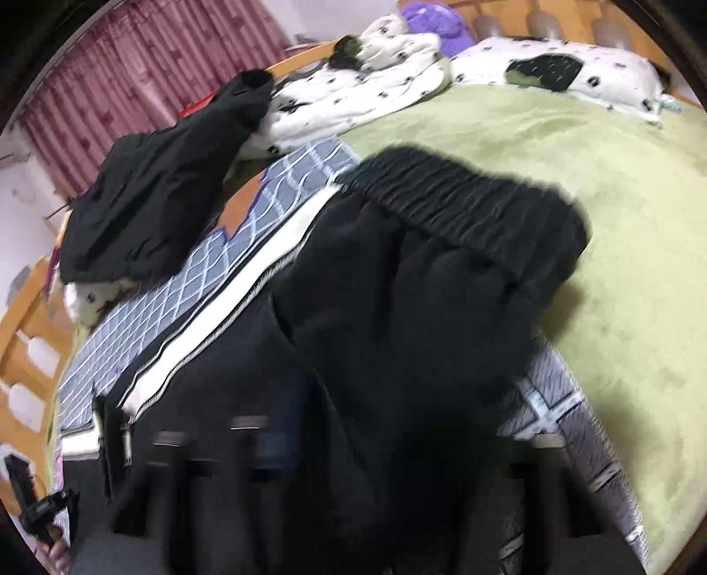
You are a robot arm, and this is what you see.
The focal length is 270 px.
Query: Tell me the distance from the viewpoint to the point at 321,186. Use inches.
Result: Around 11 inches.
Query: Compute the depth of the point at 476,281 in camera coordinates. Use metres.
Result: Looks like 0.08 metres.
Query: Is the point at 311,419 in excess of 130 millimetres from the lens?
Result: no
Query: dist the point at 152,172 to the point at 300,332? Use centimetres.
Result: Somewhere around 43 centimetres.
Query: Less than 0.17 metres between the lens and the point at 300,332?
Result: yes
